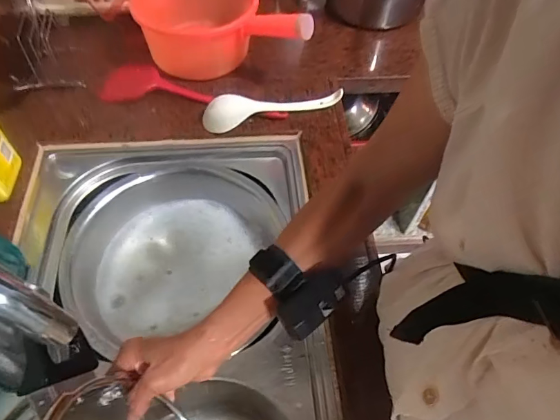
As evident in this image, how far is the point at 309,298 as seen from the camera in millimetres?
391

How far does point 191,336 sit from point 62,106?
492 mm

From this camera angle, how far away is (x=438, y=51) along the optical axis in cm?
27.3

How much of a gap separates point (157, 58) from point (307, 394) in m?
0.565

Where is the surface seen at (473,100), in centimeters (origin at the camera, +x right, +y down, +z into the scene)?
(11.0, -6.3, 25.0)

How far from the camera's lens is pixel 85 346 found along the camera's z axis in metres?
0.342

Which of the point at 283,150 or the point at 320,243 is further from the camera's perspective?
the point at 283,150

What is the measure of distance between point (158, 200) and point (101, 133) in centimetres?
15.5

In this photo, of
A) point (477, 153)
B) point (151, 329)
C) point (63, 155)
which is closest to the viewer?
point (477, 153)

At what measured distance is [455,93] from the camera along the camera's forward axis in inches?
10.52

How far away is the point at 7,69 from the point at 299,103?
0.501 meters

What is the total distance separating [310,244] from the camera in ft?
1.375

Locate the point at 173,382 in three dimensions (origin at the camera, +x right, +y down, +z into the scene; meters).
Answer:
(-0.095, 0.154, 0.370)

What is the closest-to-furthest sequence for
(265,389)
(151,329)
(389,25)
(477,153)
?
(477,153), (265,389), (151,329), (389,25)

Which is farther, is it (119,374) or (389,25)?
(389,25)

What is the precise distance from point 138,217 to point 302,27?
0.397 metres

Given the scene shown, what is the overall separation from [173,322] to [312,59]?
21.16 inches

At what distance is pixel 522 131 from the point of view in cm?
21.2

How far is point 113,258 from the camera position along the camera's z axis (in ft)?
2.142

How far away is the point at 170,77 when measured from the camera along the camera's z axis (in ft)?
2.413

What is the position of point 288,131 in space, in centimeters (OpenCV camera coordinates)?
(1.4, -13.1, 70.8)

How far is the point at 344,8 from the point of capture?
87.3 centimetres

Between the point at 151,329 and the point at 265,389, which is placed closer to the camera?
the point at 265,389
